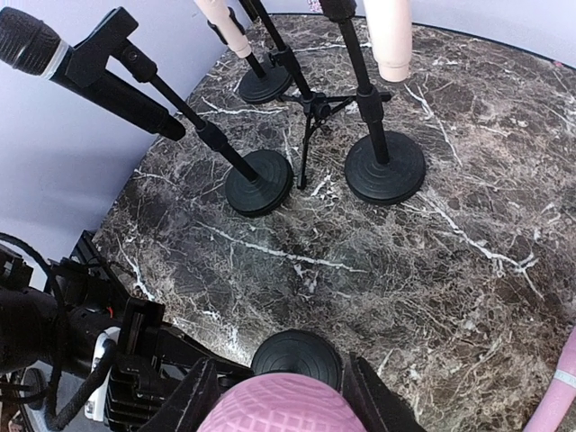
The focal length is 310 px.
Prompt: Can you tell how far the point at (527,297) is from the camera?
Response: 25.9 centimeters or so.

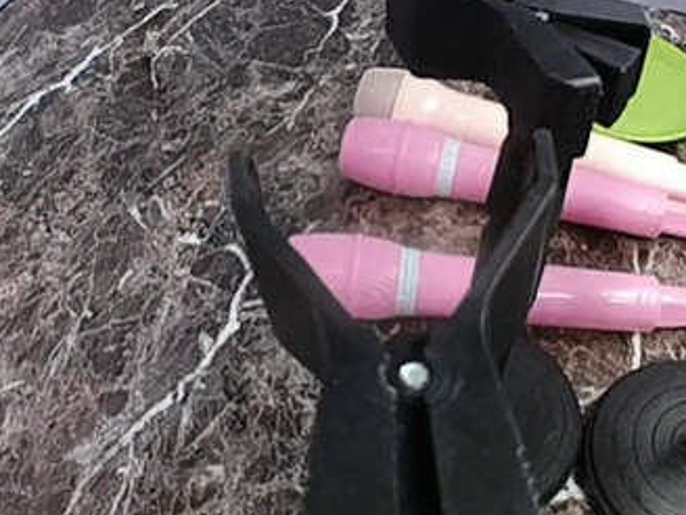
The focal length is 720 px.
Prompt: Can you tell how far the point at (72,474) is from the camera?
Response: 33.0 centimeters or so.

